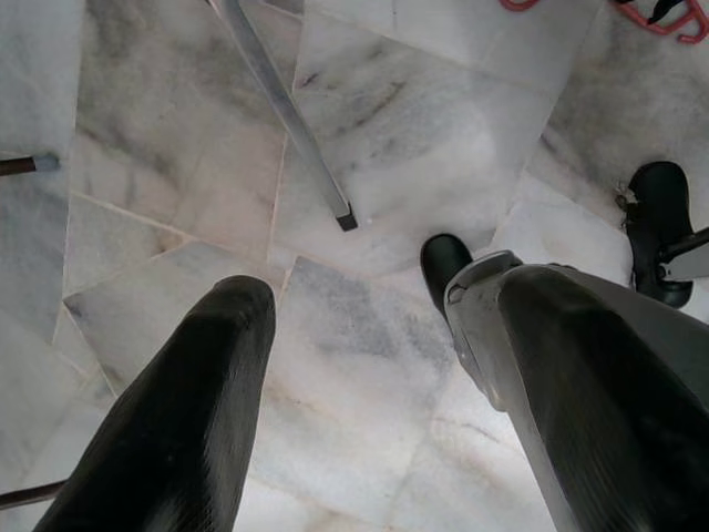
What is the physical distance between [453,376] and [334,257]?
24.0 cm

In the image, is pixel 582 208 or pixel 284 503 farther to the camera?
pixel 284 503

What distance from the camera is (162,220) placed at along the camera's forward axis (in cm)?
65.5

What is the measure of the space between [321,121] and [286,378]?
0.372 metres

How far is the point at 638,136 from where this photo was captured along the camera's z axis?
0.576m

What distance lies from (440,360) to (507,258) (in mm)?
342

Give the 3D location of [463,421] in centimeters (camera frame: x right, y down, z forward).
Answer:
(15.3, 22.0, 64.7)

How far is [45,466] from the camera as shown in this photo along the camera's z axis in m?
0.743

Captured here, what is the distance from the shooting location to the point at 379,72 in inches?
23.38

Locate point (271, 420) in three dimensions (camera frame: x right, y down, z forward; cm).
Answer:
(-12.9, 22.9, 67.8)

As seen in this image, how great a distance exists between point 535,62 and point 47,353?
32.94 inches

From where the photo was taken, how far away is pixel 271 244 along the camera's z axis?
0.640m

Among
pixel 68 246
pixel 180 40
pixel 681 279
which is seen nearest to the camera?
pixel 681 279

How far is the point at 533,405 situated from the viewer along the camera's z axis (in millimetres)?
88

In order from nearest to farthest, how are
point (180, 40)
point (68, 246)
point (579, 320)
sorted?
1. point (579, 320)
2. point (180, 40)
3. point (68, 246)

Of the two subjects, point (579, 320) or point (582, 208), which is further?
point (582, 208)

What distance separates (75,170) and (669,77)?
2.701ft

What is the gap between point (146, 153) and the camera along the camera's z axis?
643 millimetres

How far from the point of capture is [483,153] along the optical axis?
0.597m

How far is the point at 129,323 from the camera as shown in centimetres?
68.5

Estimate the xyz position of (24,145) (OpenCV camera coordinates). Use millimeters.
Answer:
(-493, -184, 660)

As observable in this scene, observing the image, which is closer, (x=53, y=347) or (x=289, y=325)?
(x=289, y=325)

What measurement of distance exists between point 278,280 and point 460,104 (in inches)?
13.67
